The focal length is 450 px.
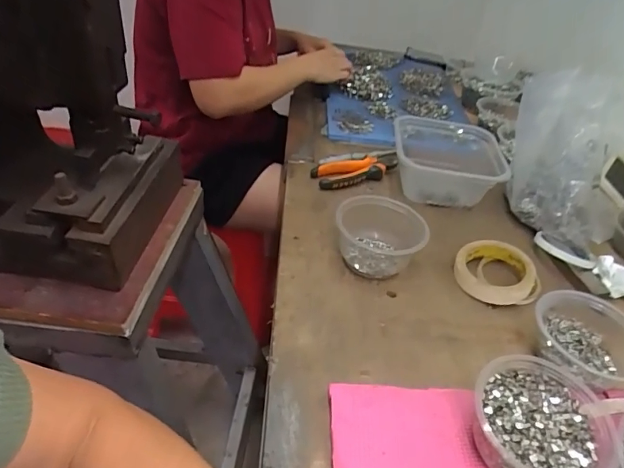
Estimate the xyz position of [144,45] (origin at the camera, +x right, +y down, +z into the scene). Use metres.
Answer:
(-0.310, -0.351, 0.868)

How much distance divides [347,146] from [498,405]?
0.530 m

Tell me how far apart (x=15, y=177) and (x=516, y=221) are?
2.181ft

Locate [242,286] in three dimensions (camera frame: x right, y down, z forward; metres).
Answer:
(-0.191, 0.148, 1.290)

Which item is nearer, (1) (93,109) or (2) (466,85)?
(1) (93,109)

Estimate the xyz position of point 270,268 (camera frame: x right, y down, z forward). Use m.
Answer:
(-0.118, 0.101, 1.327)

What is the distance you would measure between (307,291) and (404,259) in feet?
0.436

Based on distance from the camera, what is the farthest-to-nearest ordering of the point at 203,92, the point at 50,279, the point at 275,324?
the point at 203,92
the point at 50,279
the point at 275,324

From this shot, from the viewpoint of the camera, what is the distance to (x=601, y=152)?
0.666m

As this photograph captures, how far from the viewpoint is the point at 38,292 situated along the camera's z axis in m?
0.547

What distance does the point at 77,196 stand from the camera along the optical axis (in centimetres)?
52.3

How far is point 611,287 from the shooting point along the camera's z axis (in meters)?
0.567

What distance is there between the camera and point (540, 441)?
1.149ft

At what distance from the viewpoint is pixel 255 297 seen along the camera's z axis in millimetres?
1331

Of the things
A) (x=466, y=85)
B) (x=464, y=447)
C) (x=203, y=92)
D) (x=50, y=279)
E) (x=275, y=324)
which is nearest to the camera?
(x=464, y=447)

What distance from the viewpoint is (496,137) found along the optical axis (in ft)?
2.648

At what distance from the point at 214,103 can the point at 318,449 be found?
586 millimetres

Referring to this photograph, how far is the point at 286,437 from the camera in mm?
401

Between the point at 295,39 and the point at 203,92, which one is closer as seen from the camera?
the point at 203,92

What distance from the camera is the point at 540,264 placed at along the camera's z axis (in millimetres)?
623

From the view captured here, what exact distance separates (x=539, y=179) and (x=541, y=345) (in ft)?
0.976

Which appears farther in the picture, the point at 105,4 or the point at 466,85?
the point at 466,85

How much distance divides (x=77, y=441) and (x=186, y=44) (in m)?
0.803
